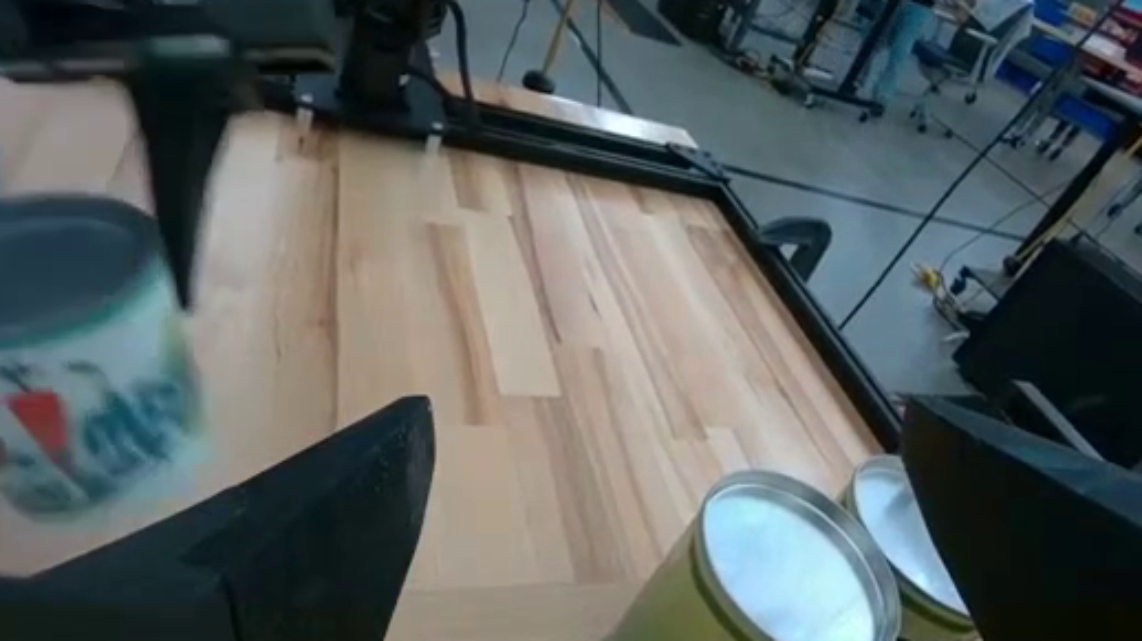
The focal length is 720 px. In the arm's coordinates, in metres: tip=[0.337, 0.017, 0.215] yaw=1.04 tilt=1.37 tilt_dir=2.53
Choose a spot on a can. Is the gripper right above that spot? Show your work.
Can: pixel (766, 611)
Going straight down, the gripper lands: below the image
Gap right in the image ≈ 0.066 m
Gap up in the image ≈ 0.038 m
Image right, in the arm's axes = (cos(yaw), sin(yaw)) = (cos(1.04), sin(1.04)) = (0.506, 0.862)
Image up, in the arm's axes = (-sin(yaw), cos(yaw)) = (-0.862, 0.506)
Move = gap right × image right + gap up × image up = 0.066 × (0.506, 0.862) + 0.038 × (-0.862, 0.506) = (0.001, 0.076) m
Target = tip + move = (0.337, 0.017) + (0.001, 0.076) = (0.338, 0.093) m
Distance to move = √(0.001² + 0.076²) = 0.076 m
Lined up (within 0.02 m)? 0.076 ≥ 0.02, so no
